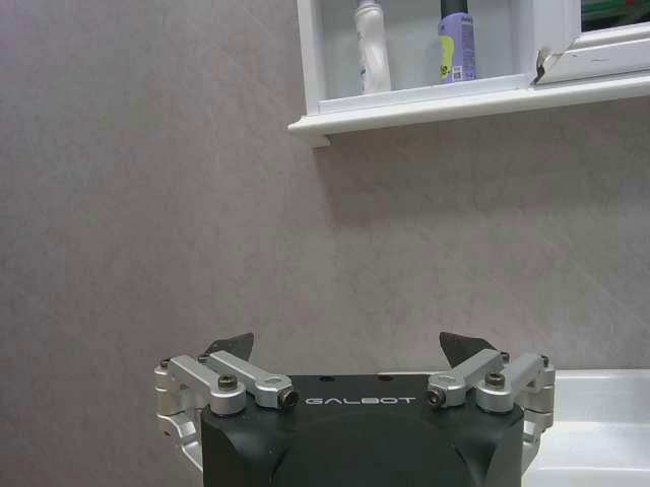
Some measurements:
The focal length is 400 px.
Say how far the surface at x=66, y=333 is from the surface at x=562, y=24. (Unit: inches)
About 36.0 inches
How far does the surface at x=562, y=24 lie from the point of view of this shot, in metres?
About 0.442 metres
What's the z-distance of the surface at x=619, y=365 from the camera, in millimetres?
About 575 millimetres
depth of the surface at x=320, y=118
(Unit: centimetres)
About 49.8 centimetres
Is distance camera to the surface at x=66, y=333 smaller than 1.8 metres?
Yes
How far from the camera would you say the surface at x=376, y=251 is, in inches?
About 24.5 inches
